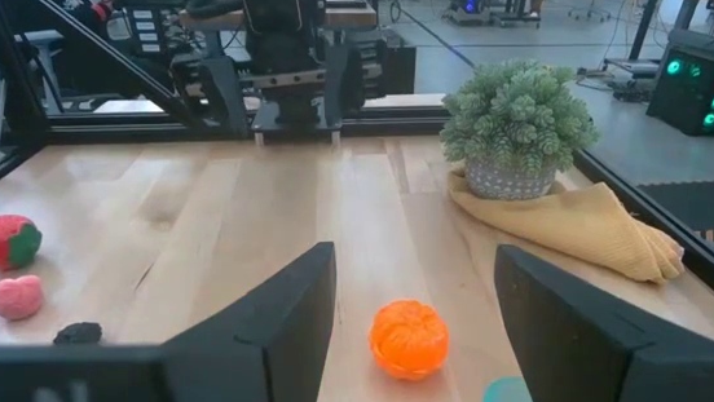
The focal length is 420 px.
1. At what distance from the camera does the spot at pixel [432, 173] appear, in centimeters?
51.9 centimeters.
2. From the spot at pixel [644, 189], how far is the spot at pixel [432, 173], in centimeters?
207.5 centimeters.
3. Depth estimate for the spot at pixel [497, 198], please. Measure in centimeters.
41.9 centimeters.
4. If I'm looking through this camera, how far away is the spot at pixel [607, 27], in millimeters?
4631 millimeters.
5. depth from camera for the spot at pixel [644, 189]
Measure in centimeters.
206.6 centimeters.
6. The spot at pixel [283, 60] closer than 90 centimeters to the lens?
Yes.
